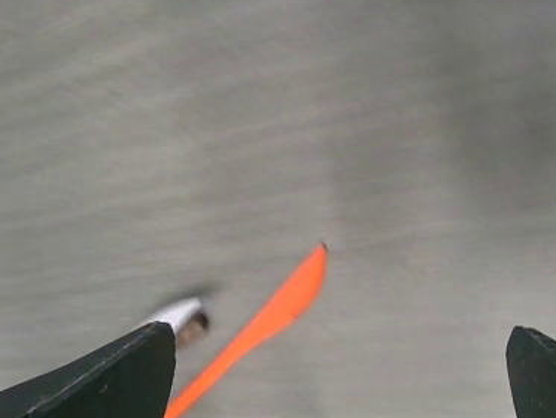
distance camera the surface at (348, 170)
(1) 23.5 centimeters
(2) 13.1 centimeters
(1)
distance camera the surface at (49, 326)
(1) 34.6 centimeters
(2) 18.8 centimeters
(1)
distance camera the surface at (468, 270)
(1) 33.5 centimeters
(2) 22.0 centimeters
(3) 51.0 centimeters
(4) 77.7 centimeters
(2)
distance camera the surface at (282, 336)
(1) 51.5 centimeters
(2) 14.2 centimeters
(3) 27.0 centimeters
(3)
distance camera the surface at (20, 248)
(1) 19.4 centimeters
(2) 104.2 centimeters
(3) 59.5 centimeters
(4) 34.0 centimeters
(4)
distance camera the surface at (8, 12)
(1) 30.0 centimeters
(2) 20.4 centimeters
(1)
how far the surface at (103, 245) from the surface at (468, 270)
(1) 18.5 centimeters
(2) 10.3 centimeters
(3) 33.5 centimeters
(1)
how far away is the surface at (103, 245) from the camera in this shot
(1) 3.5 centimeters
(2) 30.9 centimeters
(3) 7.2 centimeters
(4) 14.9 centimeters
(2)
